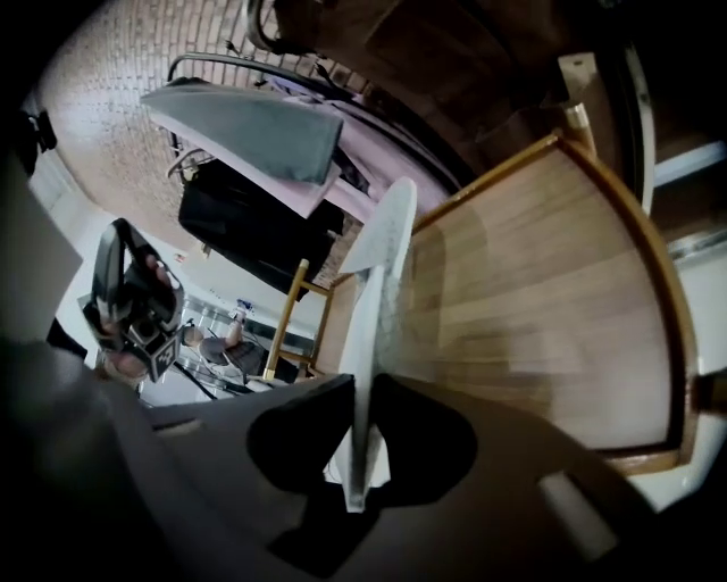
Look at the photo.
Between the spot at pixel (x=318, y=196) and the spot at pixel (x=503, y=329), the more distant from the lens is the spot at pixel (x=318, y=196).
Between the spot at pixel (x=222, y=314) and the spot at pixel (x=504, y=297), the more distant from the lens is the spot at pixel (x=222, y=314).
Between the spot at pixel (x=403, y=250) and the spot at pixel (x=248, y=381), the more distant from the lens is the spot at pixel (x=248, y=381).
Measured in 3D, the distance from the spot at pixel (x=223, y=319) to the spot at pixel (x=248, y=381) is 96.0cm.
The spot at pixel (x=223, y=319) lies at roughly 208.2cm from the camera.
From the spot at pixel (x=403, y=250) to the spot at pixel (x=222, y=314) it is 288.4cm.
